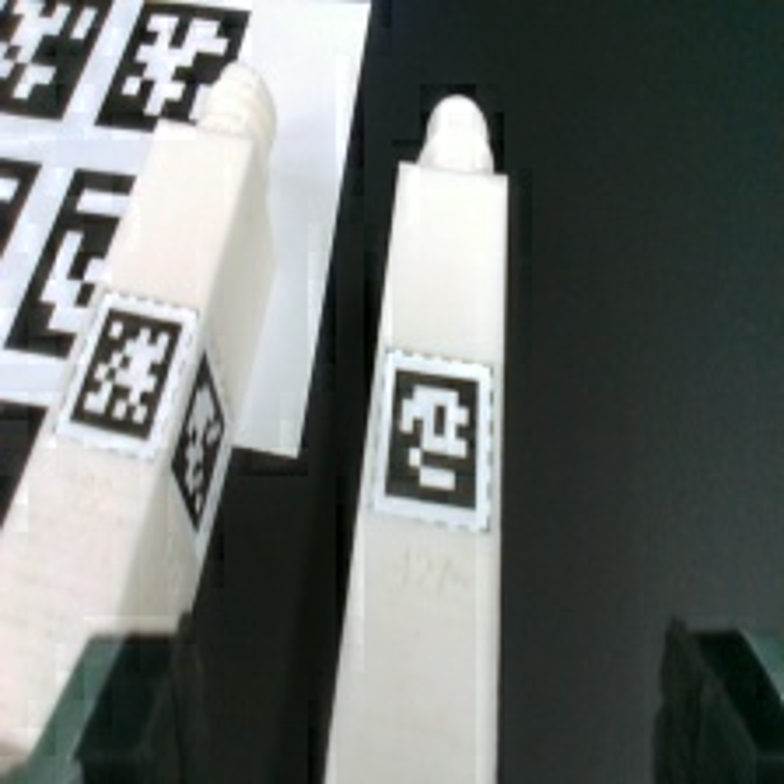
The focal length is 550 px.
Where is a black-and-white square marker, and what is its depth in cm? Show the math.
Pixel: (435, 456)
Edge pixels: (378, 436), (490, 445)
Apparent size = sqrt((490 - 378)**2 + (445 - 436)**2) = 112 px
Physical size ~ 2.5 cm
Depth = focal length * physical size / apparent size = 550 * 2.5 / 112 = 12.3 cm
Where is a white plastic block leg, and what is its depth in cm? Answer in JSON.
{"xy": [418, 680], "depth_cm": 10.4}
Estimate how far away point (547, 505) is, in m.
0.152
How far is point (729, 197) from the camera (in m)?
0.193
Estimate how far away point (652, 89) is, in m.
0.214
